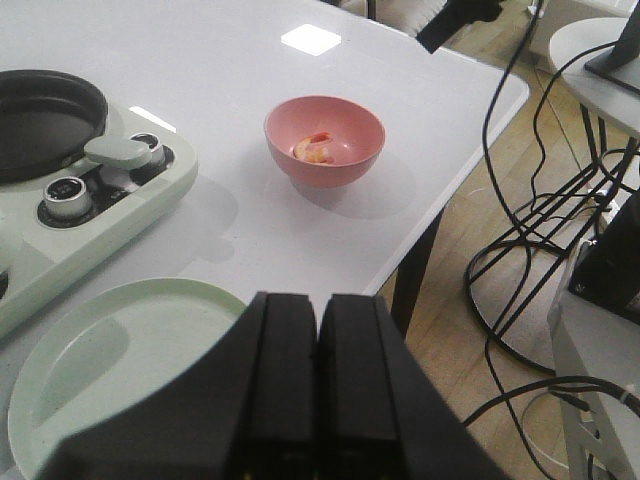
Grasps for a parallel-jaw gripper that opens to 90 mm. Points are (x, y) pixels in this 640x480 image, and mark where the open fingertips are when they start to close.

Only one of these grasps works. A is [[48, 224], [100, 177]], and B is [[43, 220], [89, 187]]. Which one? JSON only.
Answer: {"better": "B", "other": "blocked"}

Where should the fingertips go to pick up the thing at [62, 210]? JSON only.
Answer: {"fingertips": [[36, 190], [103, 218]]}

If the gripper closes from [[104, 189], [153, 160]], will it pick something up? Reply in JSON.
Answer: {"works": true}

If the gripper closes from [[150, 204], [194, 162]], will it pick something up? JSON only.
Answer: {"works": false, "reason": "slips"}

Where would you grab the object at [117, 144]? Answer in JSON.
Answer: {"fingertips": [[78, 170], [166, 174]]}

